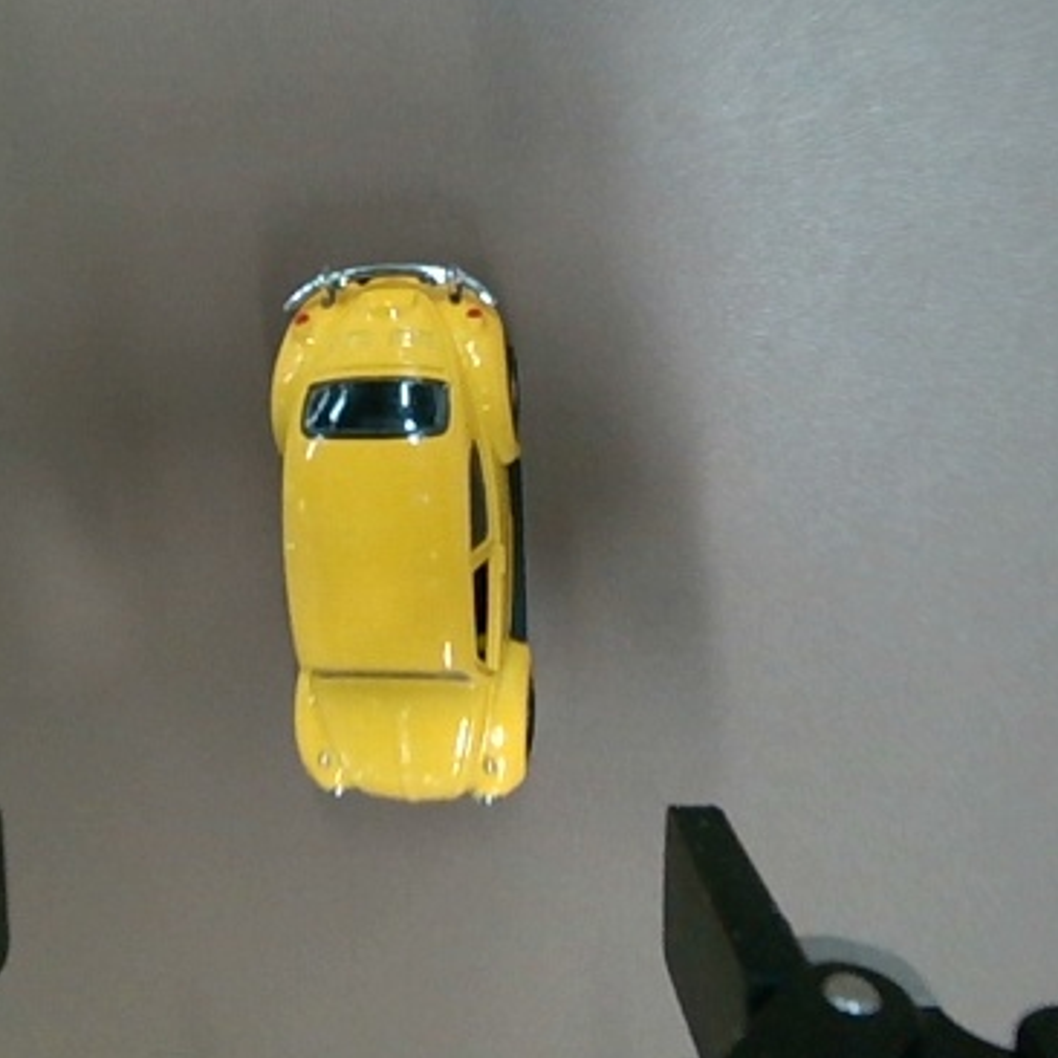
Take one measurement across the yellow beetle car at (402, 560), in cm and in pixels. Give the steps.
Actual size ≈ 10.4 cm
Endpoints: (385, 264), (417, 798)
Size in pixels = sqrt((417 - 385)^2 + (798 - 264)^2) = 535 px
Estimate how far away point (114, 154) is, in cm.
22.5
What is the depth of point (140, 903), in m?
0.26
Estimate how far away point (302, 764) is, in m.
0.25
